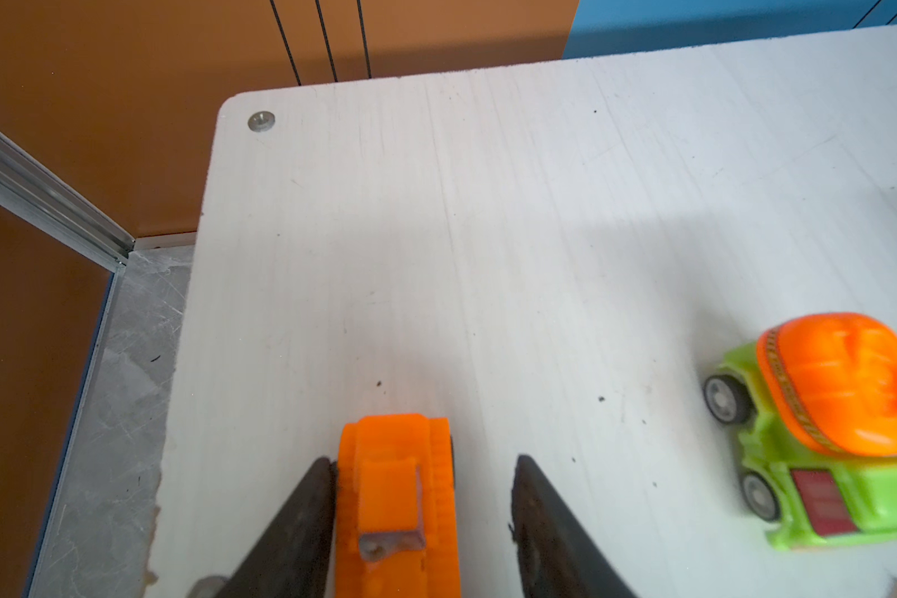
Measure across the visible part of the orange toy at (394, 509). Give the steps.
Actual size ≈ 2.6 cm
Opposite edges: (336, 509), (454, 509)
Size in the image = 454 - 336 = 118 px
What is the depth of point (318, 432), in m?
0.113
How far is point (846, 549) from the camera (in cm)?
9.8
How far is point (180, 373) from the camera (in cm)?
12.1
